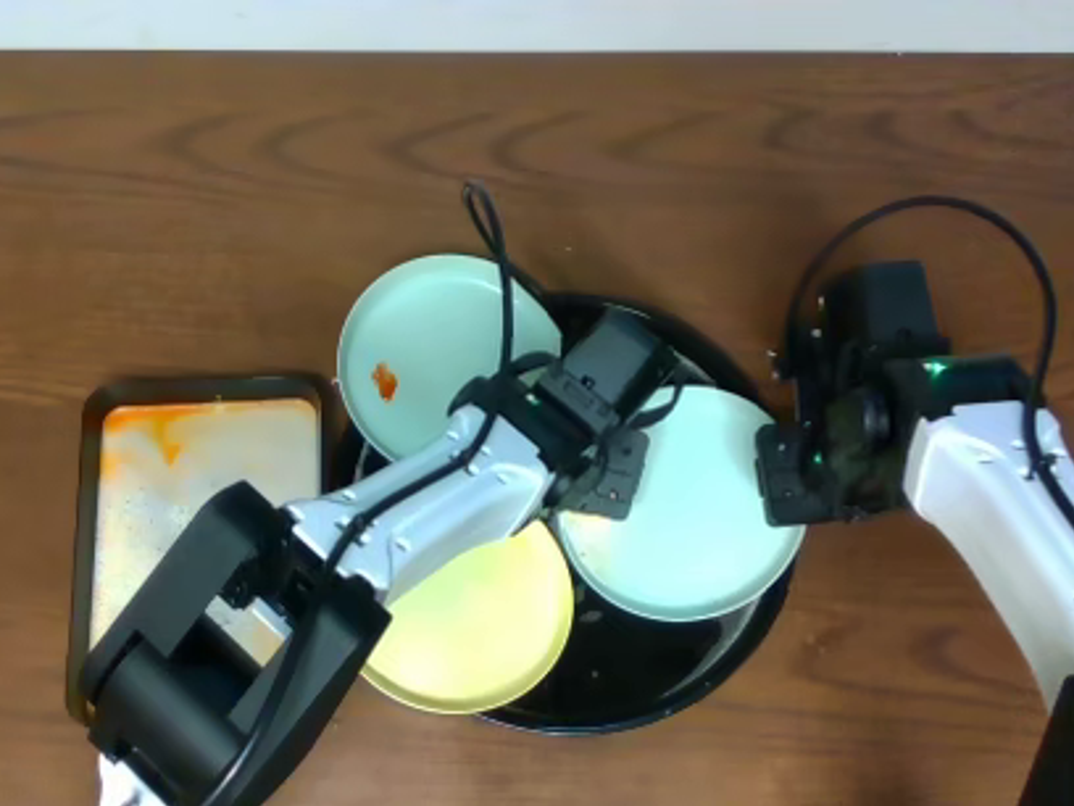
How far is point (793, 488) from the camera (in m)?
0.786
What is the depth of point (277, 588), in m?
0.524
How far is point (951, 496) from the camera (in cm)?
57.4
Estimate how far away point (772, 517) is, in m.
0.786
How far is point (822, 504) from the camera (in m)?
0.784
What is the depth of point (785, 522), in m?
0.789
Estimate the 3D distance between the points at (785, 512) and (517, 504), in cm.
24.6
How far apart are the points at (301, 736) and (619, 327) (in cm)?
32.6
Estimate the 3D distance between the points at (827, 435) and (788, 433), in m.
0.048
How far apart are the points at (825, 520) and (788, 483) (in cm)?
3.5
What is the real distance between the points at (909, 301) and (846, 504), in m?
0.146
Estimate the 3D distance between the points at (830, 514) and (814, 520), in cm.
1.1
